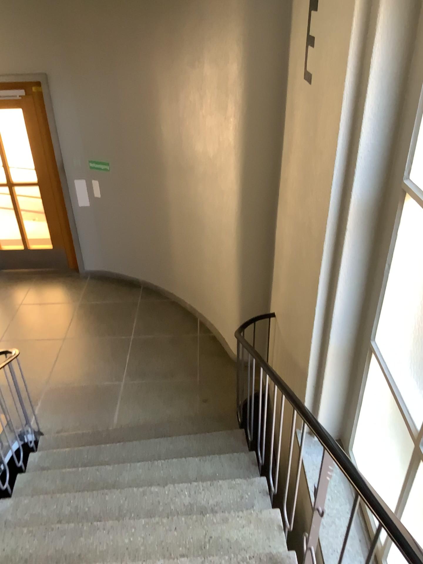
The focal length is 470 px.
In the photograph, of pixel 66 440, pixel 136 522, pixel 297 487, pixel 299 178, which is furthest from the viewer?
pixel 66 440

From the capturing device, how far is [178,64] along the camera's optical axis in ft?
13.5

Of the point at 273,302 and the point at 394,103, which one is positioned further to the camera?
the point at 273,302

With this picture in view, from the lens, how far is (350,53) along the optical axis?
189cm

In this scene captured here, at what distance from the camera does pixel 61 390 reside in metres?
4.39

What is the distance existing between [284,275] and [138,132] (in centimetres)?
253

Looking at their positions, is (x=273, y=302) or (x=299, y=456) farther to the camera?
(x=273, y=302)

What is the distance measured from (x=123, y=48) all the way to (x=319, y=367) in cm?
368

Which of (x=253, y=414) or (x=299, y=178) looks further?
(x=253, y=414)

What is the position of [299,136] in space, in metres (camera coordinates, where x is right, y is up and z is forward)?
(0.58, 0.90, 3.05)

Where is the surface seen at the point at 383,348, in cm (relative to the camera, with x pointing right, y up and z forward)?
(84, -35, 229)

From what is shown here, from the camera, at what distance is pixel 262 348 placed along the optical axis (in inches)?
158

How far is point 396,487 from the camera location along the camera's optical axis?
79.6 inches

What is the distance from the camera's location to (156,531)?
2463 mm

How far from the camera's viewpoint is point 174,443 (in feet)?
11.5

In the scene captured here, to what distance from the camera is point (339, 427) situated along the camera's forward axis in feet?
9.09

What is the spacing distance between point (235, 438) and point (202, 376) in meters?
1.05

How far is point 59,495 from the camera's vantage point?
9.26 ft

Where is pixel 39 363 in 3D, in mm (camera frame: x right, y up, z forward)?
(-1716, -880, 4734)

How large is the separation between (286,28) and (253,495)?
2.80m

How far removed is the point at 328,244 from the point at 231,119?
5.70 ft

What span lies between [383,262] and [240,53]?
2.00 m

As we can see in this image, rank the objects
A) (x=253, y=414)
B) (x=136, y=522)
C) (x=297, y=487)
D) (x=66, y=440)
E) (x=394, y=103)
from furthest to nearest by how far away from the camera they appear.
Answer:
(x=66, y=440)
(x=253, y=414)
(x=136, y=522)
(x=297, y=487)
(x=394, y=103)
